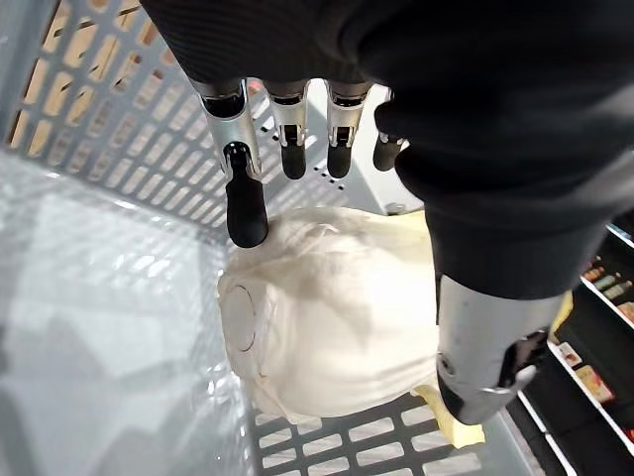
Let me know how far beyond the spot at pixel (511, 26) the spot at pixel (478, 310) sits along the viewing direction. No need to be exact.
About 1 inch.

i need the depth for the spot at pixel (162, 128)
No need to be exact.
About 10 inches.

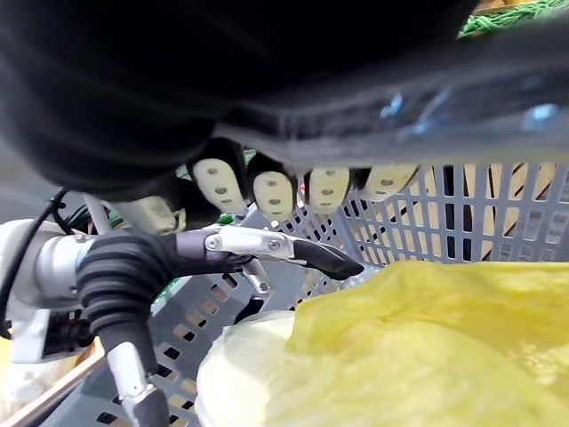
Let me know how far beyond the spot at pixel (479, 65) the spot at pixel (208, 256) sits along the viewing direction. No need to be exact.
About 6 inches.

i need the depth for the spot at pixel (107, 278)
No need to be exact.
About 7 inches.

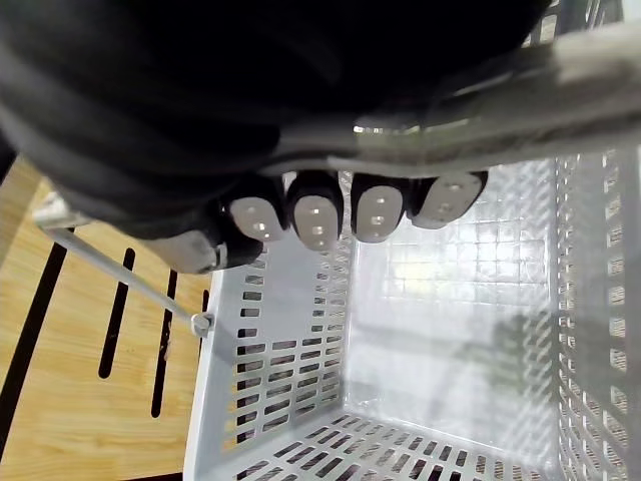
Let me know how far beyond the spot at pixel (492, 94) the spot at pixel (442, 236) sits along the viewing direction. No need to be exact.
About 10 inches.

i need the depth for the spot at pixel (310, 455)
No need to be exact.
About 10 inches.

